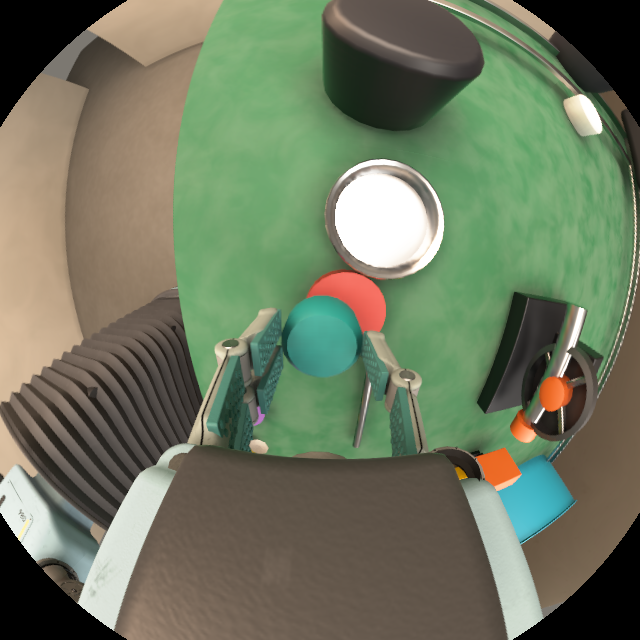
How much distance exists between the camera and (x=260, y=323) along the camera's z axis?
11.4 centimetres

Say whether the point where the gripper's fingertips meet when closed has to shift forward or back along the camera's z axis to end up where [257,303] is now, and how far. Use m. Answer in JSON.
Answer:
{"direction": "forward", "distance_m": 0.073}

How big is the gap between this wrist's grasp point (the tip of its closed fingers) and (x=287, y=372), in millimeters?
111

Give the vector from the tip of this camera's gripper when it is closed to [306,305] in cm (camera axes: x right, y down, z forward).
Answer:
(-0.9, -3.0, 0.7)

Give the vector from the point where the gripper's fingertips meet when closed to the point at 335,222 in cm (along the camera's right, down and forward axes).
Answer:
(1.1, -9.6, 3.2)

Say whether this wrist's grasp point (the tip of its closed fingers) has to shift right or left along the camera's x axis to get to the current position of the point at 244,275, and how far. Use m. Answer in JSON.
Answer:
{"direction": "left", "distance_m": 0.070}

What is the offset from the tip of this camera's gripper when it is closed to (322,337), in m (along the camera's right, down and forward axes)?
(0.001, -0.010, 0.006)

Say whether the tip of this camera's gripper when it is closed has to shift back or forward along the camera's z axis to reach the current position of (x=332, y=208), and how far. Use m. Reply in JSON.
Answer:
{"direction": "forward", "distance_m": 0.026}

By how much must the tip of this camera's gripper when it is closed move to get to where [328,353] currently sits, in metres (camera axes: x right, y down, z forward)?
(0.004, 0.001, 0.010)

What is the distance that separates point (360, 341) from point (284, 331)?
4.9cm

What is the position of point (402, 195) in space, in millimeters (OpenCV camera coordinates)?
(71, -107, 163)

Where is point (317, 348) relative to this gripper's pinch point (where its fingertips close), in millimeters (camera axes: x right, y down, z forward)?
(-3, -3, 9)

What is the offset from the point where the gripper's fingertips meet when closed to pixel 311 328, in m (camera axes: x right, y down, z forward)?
(-0.006, -0.016, 0.004)

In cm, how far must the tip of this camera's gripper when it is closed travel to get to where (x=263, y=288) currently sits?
9.9

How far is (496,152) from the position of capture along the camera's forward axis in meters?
0.137

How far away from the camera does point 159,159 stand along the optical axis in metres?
0.695

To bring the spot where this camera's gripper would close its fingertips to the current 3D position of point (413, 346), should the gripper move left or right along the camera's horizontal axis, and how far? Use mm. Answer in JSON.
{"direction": "right", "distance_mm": 96}

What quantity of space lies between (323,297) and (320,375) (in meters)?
0.052

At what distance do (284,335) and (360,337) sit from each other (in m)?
0.048

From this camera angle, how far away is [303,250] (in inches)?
7.34
